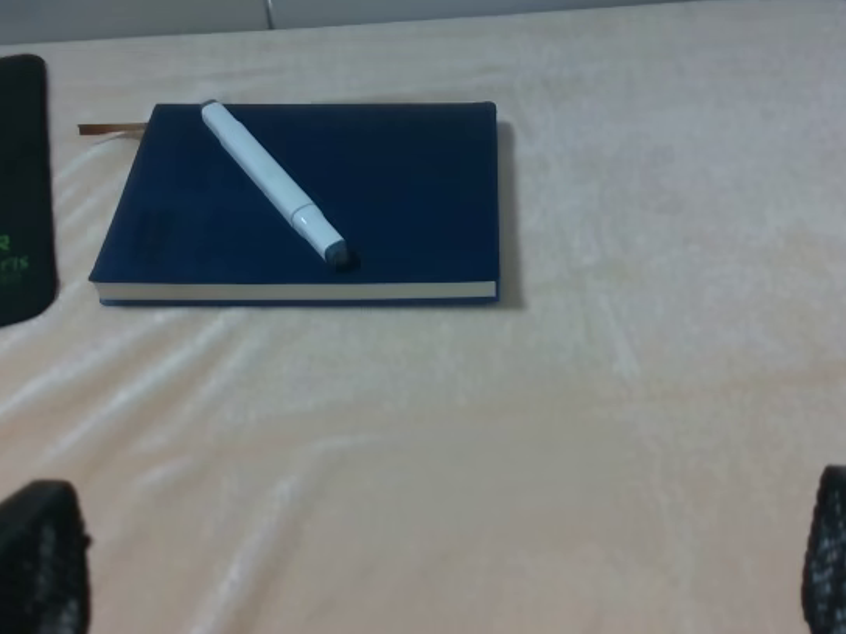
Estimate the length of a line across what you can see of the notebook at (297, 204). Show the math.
Actual size ≈ 20.8 cm
Opposite edges: (118, 205), (496, 203)
Apparent size = √((496 − 118)² + (205 − 203)²) = 378 px
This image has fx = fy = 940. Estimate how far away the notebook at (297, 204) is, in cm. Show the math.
Depth = focal length × actual size ÷ apparent size = 940 × 20.8 ÷ 378 = 51.7 cm
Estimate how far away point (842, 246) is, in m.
0.506
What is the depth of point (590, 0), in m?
0.680
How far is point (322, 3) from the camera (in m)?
0.673
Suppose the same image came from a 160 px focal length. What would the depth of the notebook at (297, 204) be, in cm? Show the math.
Depth = focal length × actual size ÷ apparent size = 160 × 20.8 ÷ 378 = 8.8 cm
